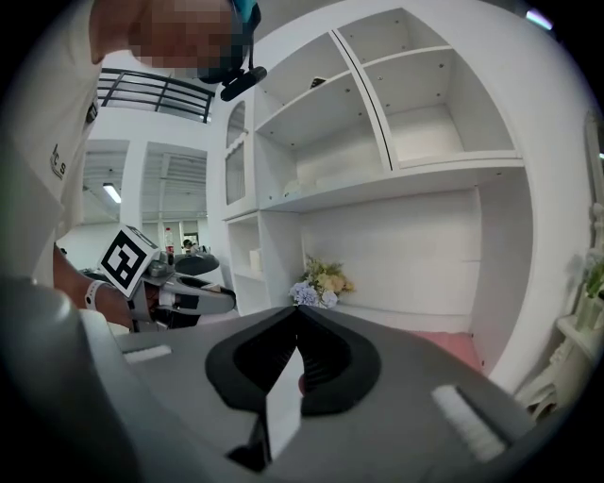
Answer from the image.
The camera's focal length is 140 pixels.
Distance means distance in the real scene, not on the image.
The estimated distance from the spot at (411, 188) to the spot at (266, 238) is 47.3 cm.
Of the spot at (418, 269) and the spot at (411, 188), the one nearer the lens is the spot at (411, 188).
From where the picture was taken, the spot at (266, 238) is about 50.1 cm away.
